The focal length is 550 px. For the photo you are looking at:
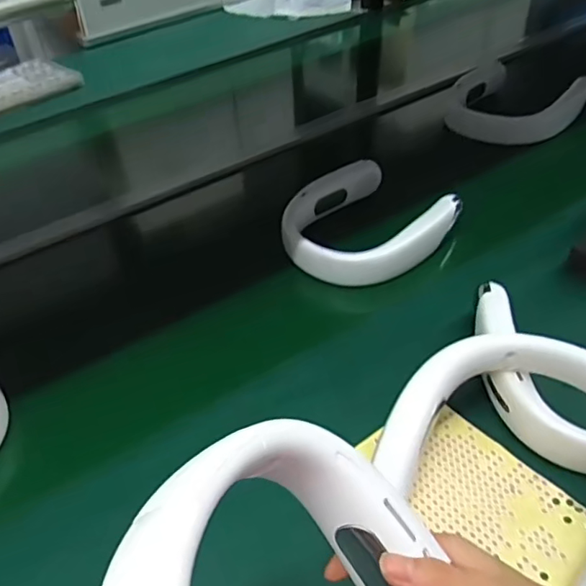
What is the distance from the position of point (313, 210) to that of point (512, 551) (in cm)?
46.6

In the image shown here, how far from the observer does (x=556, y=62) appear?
1.161 meters

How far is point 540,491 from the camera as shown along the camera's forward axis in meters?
0.450

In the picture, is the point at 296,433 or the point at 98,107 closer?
the point at 296,433

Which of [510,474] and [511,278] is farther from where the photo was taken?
[511,278]

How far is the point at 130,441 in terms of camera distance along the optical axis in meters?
0.535

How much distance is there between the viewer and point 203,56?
1644 millimetres

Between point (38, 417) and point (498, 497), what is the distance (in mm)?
433

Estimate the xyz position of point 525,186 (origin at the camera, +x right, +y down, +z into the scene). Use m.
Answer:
(0.273, -0.124, 0.709)

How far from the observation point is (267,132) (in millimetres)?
1903

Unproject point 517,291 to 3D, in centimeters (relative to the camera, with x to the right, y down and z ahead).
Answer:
(26.3, 0.3, 69.2)

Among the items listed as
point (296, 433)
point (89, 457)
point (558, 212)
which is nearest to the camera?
point (296, 433)

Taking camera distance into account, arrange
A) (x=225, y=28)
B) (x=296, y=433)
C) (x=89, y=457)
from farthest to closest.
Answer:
(x=225, y=28) → (x=89, y=457) → (x=296, y=433)

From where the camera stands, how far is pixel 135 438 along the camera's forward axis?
1.762 ft

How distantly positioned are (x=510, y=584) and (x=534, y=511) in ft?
0.616

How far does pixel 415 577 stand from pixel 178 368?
1.183ft

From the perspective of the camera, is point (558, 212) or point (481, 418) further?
point (558, 212)

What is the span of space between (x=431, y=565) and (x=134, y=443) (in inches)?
14.10

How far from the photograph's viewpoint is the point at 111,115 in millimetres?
1677

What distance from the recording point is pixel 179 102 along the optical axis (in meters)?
1.728

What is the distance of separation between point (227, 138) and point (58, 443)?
4.842ft

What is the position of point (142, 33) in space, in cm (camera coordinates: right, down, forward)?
(-43.5, -72.6, 157.4)

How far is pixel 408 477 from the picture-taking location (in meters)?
0.413
